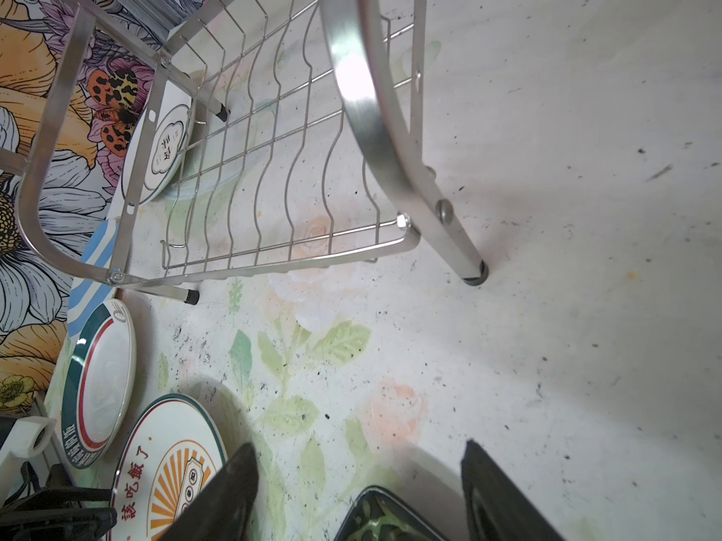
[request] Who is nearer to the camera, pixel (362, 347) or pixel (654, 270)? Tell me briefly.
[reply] Closer: pixel (654, 270)
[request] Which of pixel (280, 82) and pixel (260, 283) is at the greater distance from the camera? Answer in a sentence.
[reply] Pixel (280, 82) sits farther back.
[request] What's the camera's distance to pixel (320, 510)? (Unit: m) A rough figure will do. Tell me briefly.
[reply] Somewhere near 0.20 metres.
